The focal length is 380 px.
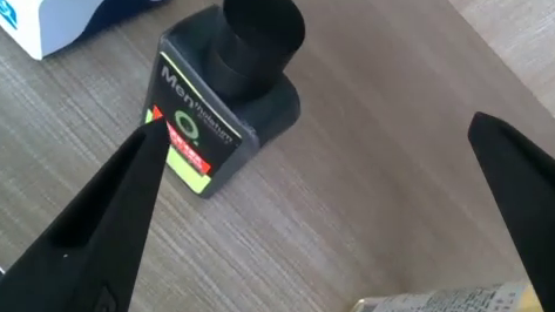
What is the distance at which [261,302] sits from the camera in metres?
0.22

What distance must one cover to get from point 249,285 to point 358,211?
0.09m

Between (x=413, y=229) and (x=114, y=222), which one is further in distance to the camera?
(x=413, y=229)

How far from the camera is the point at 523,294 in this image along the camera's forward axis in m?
0.15

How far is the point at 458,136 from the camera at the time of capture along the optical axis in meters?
0.33

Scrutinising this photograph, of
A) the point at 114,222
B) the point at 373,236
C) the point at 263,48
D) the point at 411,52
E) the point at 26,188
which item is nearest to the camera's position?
the point at 114,222

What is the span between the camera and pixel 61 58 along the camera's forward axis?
0.703 ft

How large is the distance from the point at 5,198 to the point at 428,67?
0.33 meters

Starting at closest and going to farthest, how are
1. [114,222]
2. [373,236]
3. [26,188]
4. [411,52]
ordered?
[114,222]
[26,188]
[373,236]
[411,52]

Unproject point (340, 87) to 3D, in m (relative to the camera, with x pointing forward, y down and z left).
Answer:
(0.291, -0.054, -0.049)

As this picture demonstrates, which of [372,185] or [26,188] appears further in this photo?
[372,185]

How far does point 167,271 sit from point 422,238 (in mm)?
179

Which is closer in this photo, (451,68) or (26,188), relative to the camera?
(26,188)

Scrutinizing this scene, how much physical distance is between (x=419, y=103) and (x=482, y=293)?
0.617 feet

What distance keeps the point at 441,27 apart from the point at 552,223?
337mm

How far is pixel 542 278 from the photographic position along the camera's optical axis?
0.08 metres

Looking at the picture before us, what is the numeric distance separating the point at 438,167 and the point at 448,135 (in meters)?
0.04

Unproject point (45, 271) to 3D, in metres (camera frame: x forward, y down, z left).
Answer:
(0.066, 0.020, 0.040)

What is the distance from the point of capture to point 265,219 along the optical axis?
232 mm

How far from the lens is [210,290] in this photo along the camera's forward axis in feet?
0.68

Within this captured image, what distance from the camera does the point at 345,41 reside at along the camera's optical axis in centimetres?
30.9

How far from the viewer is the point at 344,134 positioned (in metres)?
0.28

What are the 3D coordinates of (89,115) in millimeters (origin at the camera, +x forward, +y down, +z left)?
(211, -23, 104)
